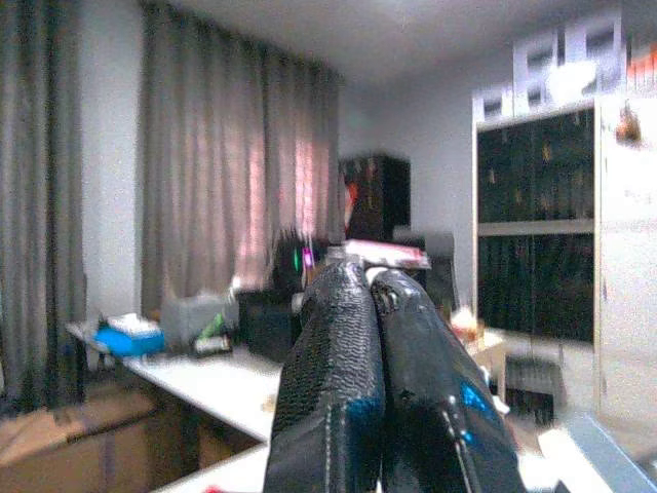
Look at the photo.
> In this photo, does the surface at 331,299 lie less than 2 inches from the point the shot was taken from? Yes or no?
No
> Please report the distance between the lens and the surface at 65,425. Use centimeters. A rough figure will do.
It's roughly 119 centimeters from the lens.
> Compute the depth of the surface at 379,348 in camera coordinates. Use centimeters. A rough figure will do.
Roughly 7 centimeters from the viewpoint.
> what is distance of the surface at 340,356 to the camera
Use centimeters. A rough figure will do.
6 centimeters or so.
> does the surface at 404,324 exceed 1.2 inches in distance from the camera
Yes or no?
Yes
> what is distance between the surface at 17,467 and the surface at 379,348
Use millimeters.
The distance is about 1315 millimeters.
